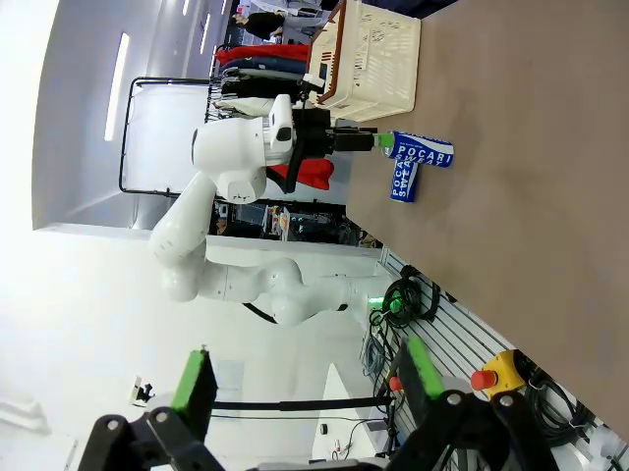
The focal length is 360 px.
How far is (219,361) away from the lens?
78.45 inches

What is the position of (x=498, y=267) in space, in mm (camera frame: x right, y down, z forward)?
(284, 38, 497)

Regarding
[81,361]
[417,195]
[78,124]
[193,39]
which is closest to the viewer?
[417,195]

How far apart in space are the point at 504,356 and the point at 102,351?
7.049 feet

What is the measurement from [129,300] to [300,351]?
1.062 meters

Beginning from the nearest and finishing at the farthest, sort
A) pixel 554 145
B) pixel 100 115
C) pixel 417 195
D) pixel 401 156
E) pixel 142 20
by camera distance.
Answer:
pixel 554 145
pixel 401 156
pixel 417 195
pixel 100 115
pixel 142 20

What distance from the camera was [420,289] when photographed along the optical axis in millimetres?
981

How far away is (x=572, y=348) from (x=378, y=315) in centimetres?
77.6

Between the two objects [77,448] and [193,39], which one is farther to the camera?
[193,39]

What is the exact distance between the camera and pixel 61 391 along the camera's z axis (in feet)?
6.078

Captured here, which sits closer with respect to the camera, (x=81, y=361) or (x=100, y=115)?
(x=81, y=361)

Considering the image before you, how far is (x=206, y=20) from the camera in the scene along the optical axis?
5.518 meters

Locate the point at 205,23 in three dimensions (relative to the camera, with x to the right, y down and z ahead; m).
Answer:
(-2.055, -4.147, 5.525)

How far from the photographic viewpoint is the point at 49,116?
1673 millimetres

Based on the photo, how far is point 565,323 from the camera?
35.8cm

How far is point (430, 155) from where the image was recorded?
0.620 meters

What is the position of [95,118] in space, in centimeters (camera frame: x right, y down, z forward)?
(-181.2, -103.4, 239.9)

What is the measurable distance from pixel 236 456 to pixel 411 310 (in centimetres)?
209.0

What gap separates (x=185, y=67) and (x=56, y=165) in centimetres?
430.0

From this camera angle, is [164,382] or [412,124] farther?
[164,382]

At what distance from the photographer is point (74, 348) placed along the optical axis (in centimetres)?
180.2

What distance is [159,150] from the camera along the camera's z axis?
8.255ft

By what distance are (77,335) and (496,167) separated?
7.490ft
